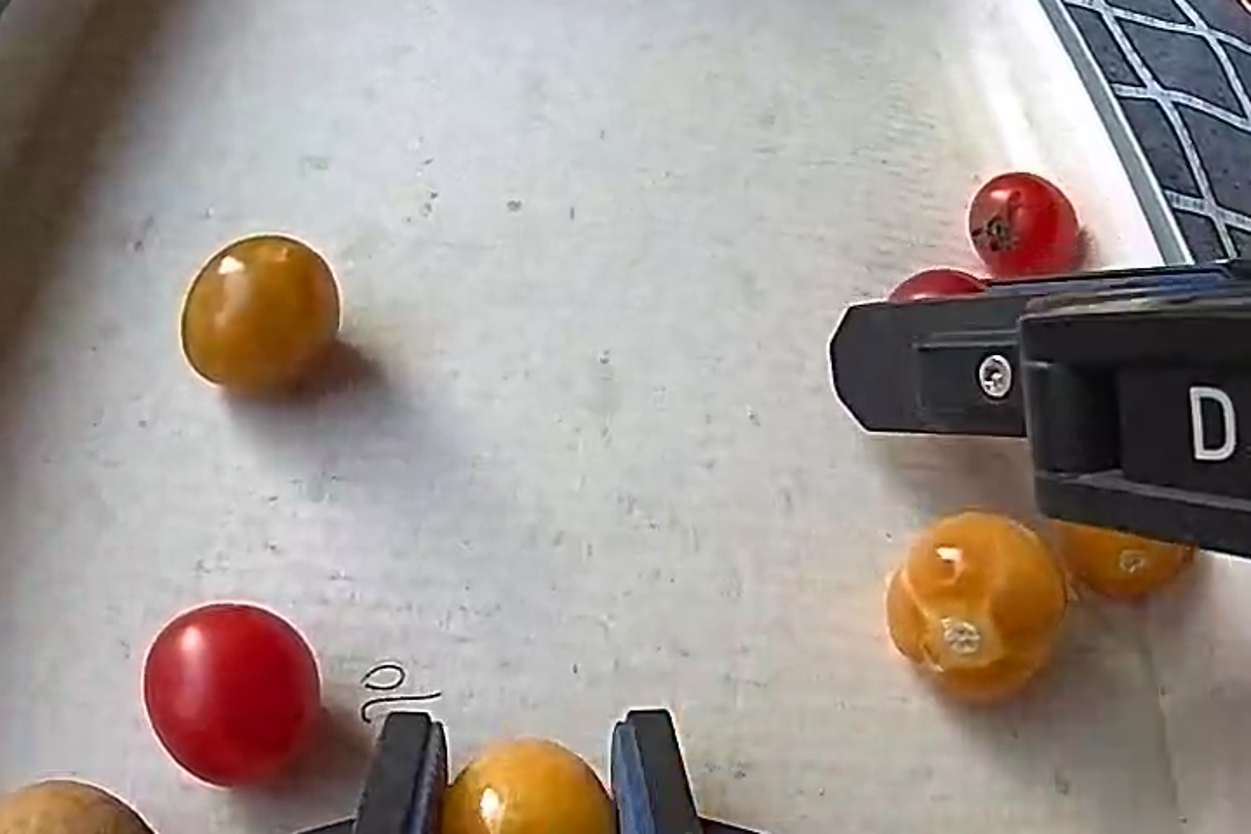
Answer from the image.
If you push the red tomato near x=234, y=695 toward the centre of the photo, on which side of it are you, right or left?
Answer: left
If I drag the red tomato near x=234, y=695 straight away from the yellow cherry tomato near x=522, y=813, which way does it move in the image, left or right?
Answer: left
